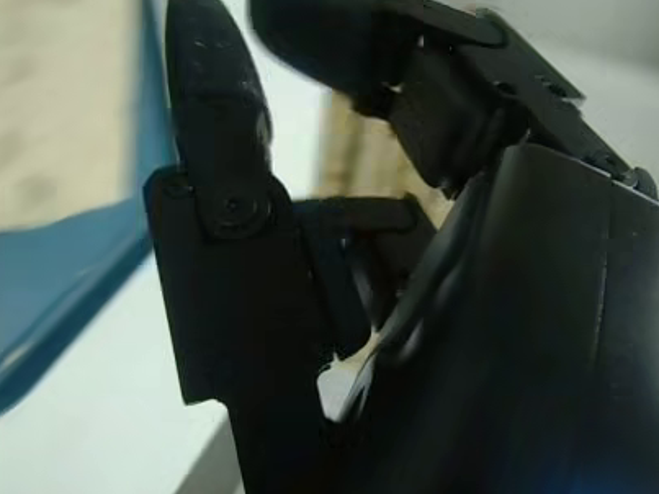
pixel [280, 375] distance from viewpoint (cm)	7.1
pixel [90, 462] distance from viewpoint (cm)	32.1
pixel [144, 97] distance from viewpoint (cm)	25.1
pixel [84, 0] distance from viewpoint (cm)	19.3
pixel [430, 426] distance from viewpoint (cm)	5.5
